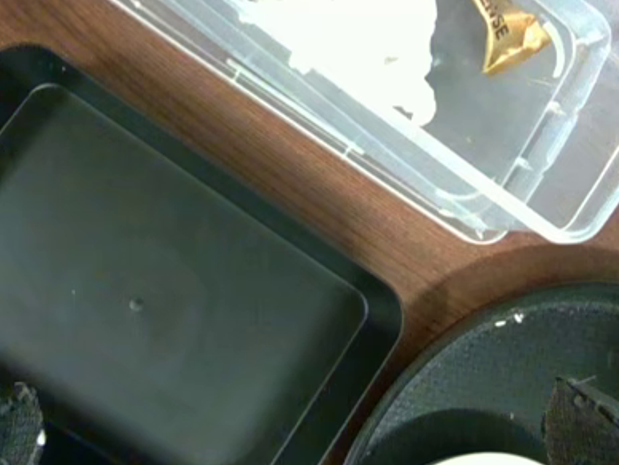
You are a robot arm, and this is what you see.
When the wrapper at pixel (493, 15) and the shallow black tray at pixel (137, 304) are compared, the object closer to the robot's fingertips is the shallow black tray.
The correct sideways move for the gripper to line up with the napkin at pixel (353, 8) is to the right.
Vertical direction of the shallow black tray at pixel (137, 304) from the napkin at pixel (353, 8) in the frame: down
